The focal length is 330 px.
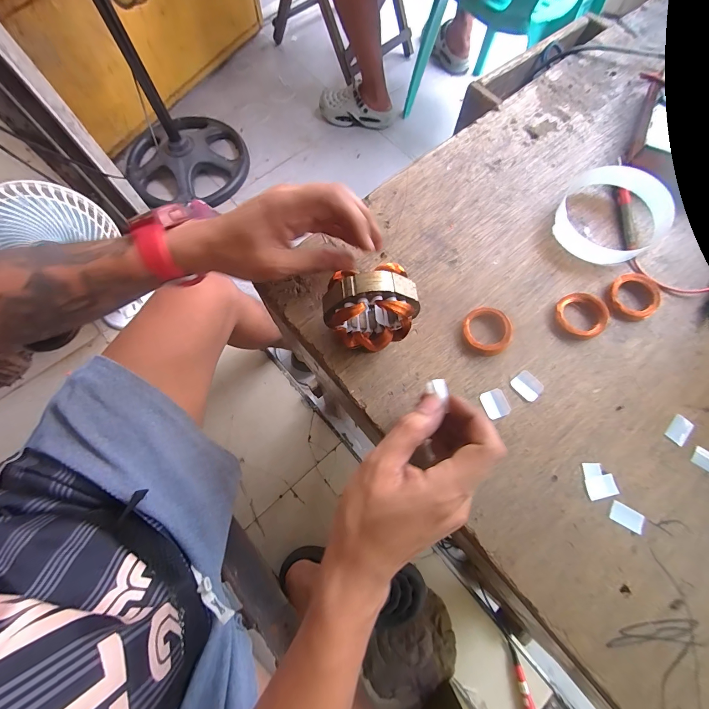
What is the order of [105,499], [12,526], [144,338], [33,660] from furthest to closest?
[144,338] > [105,499] > [12,526] > [33,660]

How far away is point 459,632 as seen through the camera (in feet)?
2.125

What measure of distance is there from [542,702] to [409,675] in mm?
246

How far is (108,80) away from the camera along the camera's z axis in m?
1.110

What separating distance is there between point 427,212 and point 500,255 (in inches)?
3.54

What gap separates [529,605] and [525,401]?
15.5cm

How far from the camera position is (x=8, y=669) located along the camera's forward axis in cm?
17.5

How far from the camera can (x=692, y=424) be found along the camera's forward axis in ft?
0.940

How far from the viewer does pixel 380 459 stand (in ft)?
0.716

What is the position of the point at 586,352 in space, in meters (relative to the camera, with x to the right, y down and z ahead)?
(0.215, -0.001, 0.307)

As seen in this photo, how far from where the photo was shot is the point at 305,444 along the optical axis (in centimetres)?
75.7

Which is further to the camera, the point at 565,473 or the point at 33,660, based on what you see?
the point at 565,473

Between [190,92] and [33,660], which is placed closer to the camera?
[33,660]

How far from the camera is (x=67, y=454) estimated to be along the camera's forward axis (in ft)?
1.210

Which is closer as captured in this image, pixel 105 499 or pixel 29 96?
pixel 105 499

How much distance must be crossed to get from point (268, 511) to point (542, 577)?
1.949 feet

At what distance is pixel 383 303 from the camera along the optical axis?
0.237m

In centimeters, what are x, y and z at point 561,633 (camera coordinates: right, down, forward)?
(15.1, 20.4, 24.1)

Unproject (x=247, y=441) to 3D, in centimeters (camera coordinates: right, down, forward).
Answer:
(-24.7, 20.2, 76.4)

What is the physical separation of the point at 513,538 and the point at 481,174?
1.193 feet

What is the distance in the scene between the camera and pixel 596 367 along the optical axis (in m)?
0.302

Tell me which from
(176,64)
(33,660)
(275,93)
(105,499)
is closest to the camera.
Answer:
(33,660)

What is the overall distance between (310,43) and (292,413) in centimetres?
161.9
